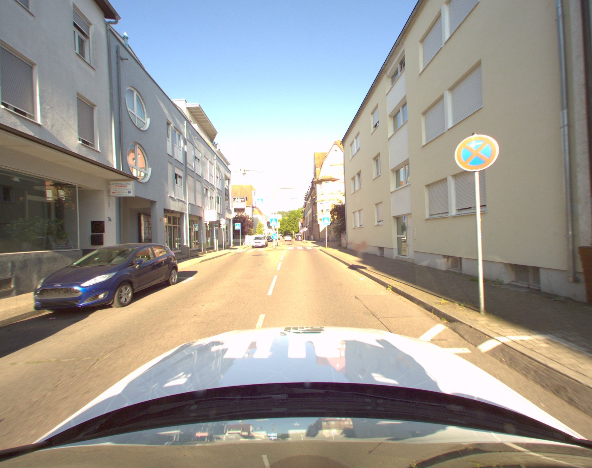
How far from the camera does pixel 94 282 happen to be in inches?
212

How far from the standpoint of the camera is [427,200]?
9.34 metres

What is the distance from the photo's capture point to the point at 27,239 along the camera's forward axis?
25.2ft

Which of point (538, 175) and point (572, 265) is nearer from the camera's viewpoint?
point (572, 265)

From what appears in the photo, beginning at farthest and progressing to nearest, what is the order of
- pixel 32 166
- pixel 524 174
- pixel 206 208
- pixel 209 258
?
1. pixel 206 208
2. pixel 209 258
3. pixel 32 166
4. pixel 524 174

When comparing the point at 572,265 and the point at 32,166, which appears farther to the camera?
the point at 32,166

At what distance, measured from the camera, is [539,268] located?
5.10 meters

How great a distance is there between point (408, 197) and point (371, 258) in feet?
12.8

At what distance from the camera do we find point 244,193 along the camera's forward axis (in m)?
68.5

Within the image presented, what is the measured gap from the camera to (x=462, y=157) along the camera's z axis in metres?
4.20

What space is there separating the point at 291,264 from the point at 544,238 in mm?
9478

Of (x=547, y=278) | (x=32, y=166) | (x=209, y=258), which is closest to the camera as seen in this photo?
(x=547, y=278)

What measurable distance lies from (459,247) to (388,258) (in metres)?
5.52

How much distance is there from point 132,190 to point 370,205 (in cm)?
1272

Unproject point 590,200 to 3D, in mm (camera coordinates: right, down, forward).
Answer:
(4875, -546, 3968)

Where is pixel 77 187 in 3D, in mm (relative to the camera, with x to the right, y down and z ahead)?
(-8463, -1768, 9701)

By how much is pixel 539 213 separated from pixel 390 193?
7.64 m

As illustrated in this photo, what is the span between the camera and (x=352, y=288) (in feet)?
22.2

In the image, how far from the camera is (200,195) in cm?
2244

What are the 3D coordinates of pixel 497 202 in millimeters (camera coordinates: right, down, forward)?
(5068, -772, 6072)

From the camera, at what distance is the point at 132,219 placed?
15.1 meters

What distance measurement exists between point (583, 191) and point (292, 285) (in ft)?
20.8

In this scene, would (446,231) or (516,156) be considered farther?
(446,231)
